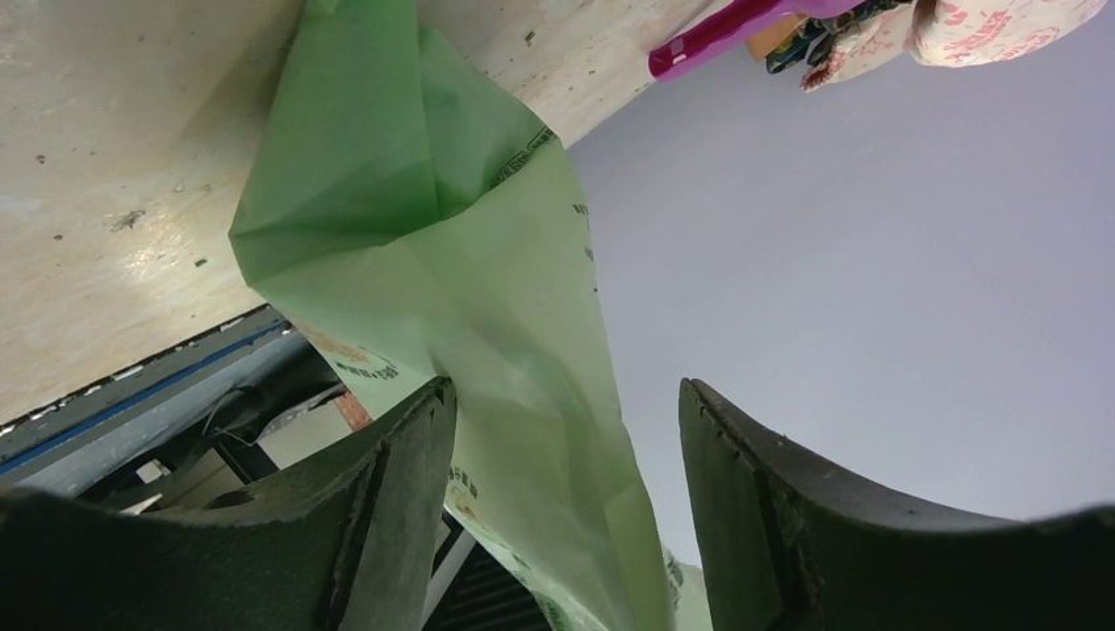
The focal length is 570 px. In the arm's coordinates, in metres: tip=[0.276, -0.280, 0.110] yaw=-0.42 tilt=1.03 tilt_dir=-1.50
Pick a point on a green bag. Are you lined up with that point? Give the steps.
Green bag: at (412, 246)
Going straight down, the gripper lands at: (566, 389)
Offset right in the picture ≈ -0.006 m
Offset up in the picture ≈ 0.008 m
Picture right, in the arm's axes = (cos(yaw), sin(yaw)) = (cos(-0.42), sin(-0.42)) = (0.913, -0.408)
Picture up, in the arm's axes = (-sin(yaw), cos(yaw)) = (0.408, 0.913)
Move = offset right * picture right + offset up * picture up = -0.006 * (0.913, -0.408) + 0.008 * (0.408, 0.913) = (-0.002, 0.010) m
New position = tip + move = (0.276, -0.280) + (-0.002, 0.010) = (0.274, -0.270) m
Distance to move = sqrt((-0.002)^2 + 0.010^2) = 0.010 m
Lined up (within 0.02 m)? 0.010 < 0.02, so yes
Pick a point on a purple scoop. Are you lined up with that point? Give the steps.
Purple scoop: at (714, 29)
Going straight down, the gripper lands at: (566, 389)
Offset right in the picture ≈ 0.190 m
Offset up in the picture ≈ -0.272 m (measured parallel to the ground, though from here the point appears above the landing spot)
Picture right, in the arm's axes = (cos(yaw), sin(yaw)) = (cos(-0.42), sin(-0.42)) = (0.913, -0.408)
Picture up, in the arm's axes = (-sin(yaw), cos(yaw)) = (0.408, 0.913)
Move = offset right * picture right + offset up * picture up = 0.190 * (0.913, -0.408) + (-0.272) * (0.408, 0.913) = (0.062, -0.326) m
New position = tip + move = (0.276, -0.280) + (0.062, -0.326) = (0.338, -0.606) m
Distance to move = sqrt(0.062^2 + (-0.326)^2) = 0.332 m
Lined up (within 0.02 m)? 0.332 >= 0.02, so no
